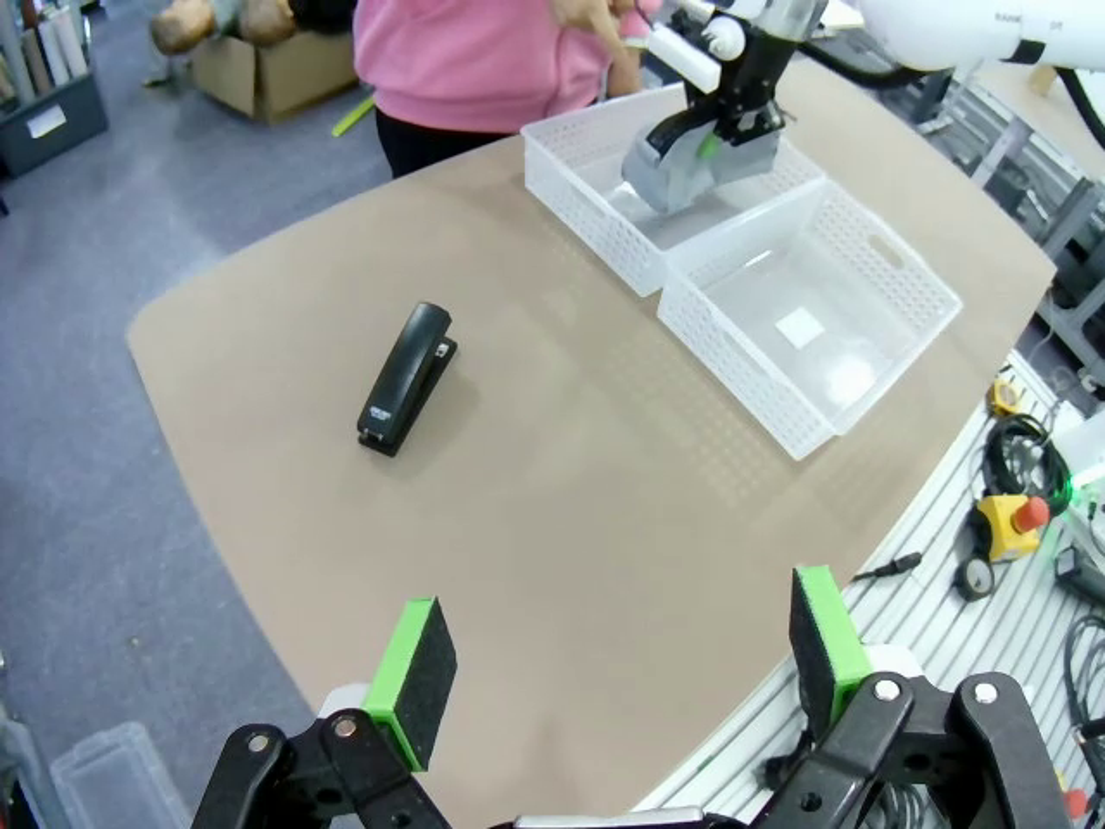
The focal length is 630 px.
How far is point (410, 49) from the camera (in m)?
0.695
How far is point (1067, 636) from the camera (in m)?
0.620
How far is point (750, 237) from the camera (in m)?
0.608
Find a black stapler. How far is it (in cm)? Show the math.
Pixel: (420, 354)
Edges: (370, 448), (444, 312)
Size in pixels = √((444 - 370)² + (448 - 312)²) = 155 px
True size ≈ 12.0 cm
Depth = focal length × true size / size in pixels = 630 × 12.0 / 155 = 48.8 cm
